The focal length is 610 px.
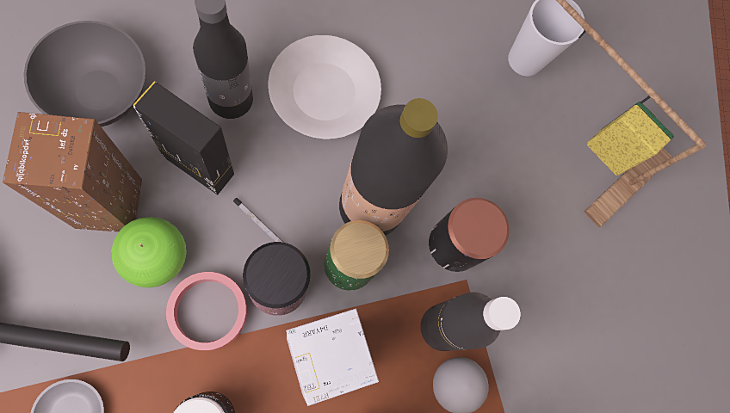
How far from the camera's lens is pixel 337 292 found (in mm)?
779

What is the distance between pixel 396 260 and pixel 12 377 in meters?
0.48

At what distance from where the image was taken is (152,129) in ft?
2.23

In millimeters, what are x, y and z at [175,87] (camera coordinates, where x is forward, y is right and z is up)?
(821, -257, 161)

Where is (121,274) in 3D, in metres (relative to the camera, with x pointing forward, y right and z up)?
(0.699, -0.280, -0.079)

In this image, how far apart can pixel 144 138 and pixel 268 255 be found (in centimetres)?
26.6

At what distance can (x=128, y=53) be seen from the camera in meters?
0.80

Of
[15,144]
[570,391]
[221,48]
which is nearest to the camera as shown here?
[15,144]

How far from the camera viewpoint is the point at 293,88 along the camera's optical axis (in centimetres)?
83.7

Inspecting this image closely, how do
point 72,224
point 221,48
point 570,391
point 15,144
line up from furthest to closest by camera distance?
point 570,391 > point 72,224 > point 221,48 > point 15,144

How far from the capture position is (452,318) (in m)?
0.64

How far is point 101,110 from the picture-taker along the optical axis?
0.80 meters

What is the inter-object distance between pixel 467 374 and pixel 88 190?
45.8 centimetres

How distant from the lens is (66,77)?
31.39 inches

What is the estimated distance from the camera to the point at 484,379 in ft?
2.35

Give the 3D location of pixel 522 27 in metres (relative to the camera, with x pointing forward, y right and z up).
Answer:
(0.781, 0.203, 0.230)

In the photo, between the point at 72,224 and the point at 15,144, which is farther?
the point at 72,224

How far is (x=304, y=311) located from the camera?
2.519 ft

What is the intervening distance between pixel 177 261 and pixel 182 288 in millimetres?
41

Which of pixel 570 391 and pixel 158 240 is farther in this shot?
pixel 570 391

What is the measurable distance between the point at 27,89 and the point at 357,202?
0.43 meters

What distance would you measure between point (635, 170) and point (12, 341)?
82.2cm

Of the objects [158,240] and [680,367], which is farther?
[680,367]
